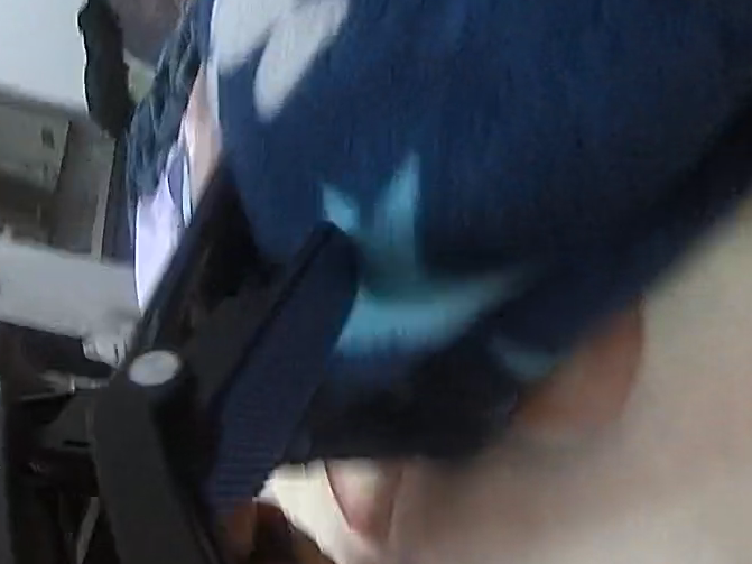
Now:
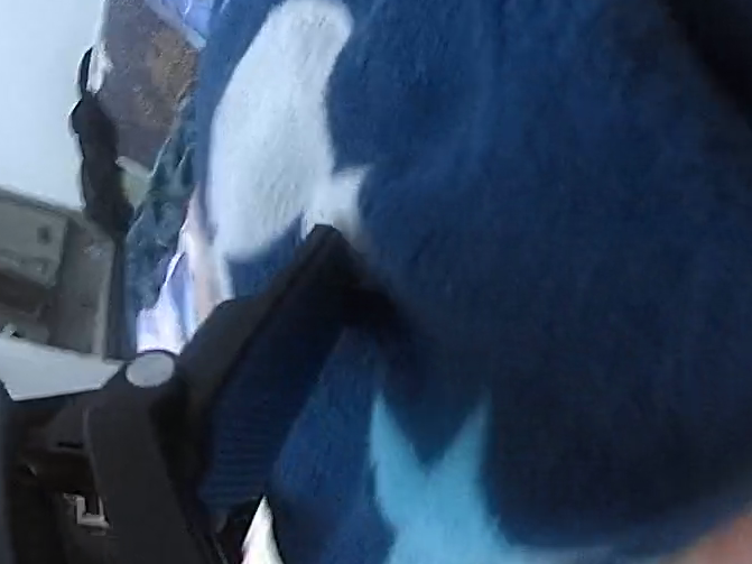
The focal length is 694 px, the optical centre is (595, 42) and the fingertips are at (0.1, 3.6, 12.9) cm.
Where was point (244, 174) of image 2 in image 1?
[242, 23]
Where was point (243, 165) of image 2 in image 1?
[241, 15]
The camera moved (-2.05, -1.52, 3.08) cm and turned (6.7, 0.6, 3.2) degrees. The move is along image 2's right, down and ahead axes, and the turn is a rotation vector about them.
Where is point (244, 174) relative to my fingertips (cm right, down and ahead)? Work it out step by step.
Match in image 1: (242, 23)
Lens distortion: too large to triangulate
Estimated depth ≈ 13.0 cm
Right of the camera ≈ -7.3 cm
Down from the camera ≈ 2.8 cm
From the fingertips = (right, down, depth) − fingertips = (-7.3, 2.8, 13.0) − (0.1, 3.6, 12.9) = (-7.4, -0.8, 0.1) cm
Between the fingers? no
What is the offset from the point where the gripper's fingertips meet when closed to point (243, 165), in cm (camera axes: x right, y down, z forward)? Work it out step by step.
Match in image 1: (241, 15)
Lens distortion: too large to triangulate
Estimated depth ≈ 13.1 cm
Right of the camera ≈ -7.4 cm
Down from the camera ≈ 2.6 cm
From the fingertips = (right, down, depth) − fingertips = (-7.4, 2.6, 13.1) − (0.1, 3.6, 12.9) = (-7.5, -1.0, 0.2) cm
Between the fingers? no
